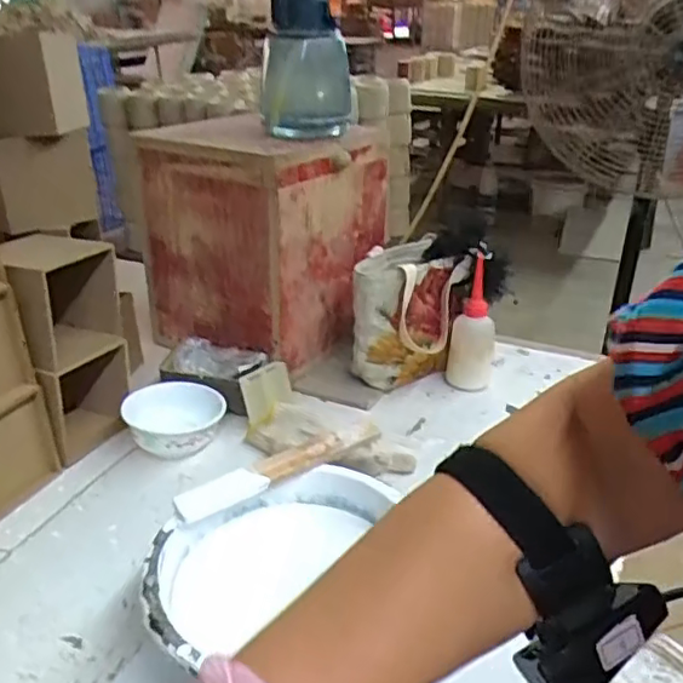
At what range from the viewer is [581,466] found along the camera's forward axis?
0.948 feet

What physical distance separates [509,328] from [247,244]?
1.650 metres

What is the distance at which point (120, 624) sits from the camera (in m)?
0.588

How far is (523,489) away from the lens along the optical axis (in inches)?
11.46

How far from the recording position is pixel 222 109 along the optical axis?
2411 millimetres

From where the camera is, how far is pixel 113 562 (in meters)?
0.645

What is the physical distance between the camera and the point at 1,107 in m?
0.713

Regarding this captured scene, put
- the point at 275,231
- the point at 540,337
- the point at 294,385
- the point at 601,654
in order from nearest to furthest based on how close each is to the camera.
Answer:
the point at 601,654, the point at 275,231, the point at 294,385, the point at 540,337

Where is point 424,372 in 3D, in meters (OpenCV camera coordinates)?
(0.111, 0.041, 0.914)

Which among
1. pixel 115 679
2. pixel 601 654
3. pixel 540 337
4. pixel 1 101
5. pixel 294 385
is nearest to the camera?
pixel 601 654

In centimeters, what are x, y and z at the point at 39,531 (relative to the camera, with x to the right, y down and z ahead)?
(-29.6, 18.6, 67.0)

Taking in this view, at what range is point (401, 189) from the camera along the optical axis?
283.6cm

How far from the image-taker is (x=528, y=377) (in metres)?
0.957

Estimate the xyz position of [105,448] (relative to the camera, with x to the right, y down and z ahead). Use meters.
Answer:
(-0.267, 0.121, 0.775)

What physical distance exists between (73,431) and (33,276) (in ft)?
0.846

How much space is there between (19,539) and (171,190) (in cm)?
45.2

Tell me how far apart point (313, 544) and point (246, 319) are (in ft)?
1.100

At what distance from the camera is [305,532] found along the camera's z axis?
64.8 centimetres

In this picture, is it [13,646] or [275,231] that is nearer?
[13,646]

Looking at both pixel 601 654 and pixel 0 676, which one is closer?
pixel 601 654

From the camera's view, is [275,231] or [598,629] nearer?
[598,629]

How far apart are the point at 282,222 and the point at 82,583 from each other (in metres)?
0.447

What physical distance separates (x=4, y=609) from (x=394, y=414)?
1.545 ft
